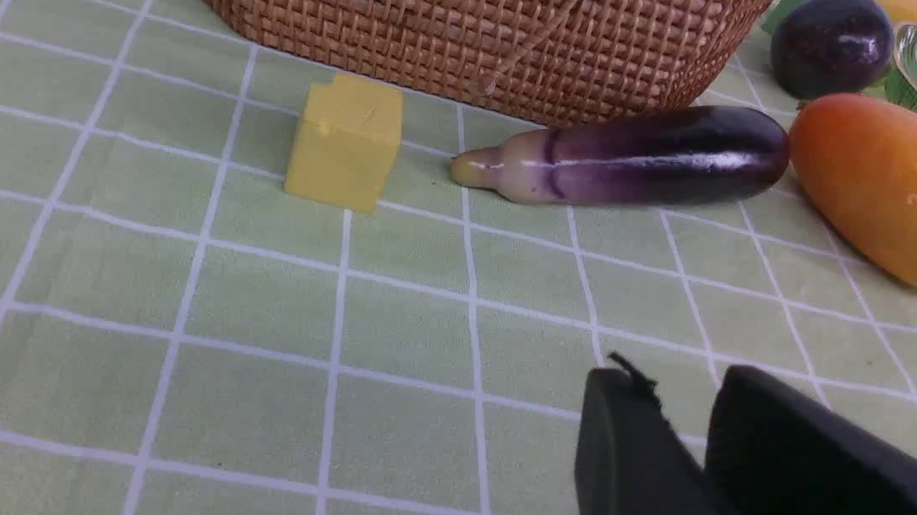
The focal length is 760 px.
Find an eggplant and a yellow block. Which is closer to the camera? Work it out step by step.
Eggplant: at (638, 156), depth ~ 30.4 cm
Yellow block: at (345, 143), depth ~ 25.9 cm
Comparison: 25.9 < 30.4
Closer to the camera: yellow block
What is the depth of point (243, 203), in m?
0.27
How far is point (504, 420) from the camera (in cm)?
24.5
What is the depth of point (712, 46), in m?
0.32
